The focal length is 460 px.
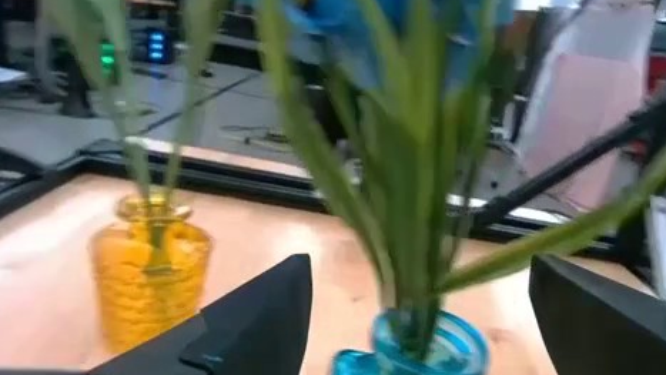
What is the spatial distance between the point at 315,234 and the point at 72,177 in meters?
0.296

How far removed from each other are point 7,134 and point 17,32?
1.782 meters

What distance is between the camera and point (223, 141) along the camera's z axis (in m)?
3.665

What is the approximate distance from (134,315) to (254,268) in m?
0.154

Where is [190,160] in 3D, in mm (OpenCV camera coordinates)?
(-192, -36, 655)

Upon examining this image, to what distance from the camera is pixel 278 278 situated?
9.1 cm

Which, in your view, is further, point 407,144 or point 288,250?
point 288,250

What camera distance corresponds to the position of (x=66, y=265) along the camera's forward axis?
16.05 inches

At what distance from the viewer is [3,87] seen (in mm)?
3960

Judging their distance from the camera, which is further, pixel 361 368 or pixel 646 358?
pixel 361 368

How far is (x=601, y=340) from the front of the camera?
0.073 m

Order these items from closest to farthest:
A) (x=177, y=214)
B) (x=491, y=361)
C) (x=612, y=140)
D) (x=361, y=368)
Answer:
(x=361, y=368) → (x=177, y=214) → (x=491, y=361) → (x=612, y=140)

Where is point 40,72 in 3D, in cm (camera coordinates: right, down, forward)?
(-249.7, -98.9, 425.6)

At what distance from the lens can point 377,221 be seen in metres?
0.140

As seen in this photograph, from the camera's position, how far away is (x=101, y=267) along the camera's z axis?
0.304m

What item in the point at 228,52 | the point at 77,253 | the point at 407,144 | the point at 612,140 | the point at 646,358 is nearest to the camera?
the point at 646,358

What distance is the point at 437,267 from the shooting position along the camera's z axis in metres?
0.144

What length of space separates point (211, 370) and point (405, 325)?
4.39 inches

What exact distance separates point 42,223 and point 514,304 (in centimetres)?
47.5

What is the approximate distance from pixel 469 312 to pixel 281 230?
0.756ft

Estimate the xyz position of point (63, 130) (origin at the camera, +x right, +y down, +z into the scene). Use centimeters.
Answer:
(-194.8, -41.1, 357.4)

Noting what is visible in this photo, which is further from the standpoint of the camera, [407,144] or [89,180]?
[89,180]

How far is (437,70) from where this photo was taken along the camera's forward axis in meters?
0.115
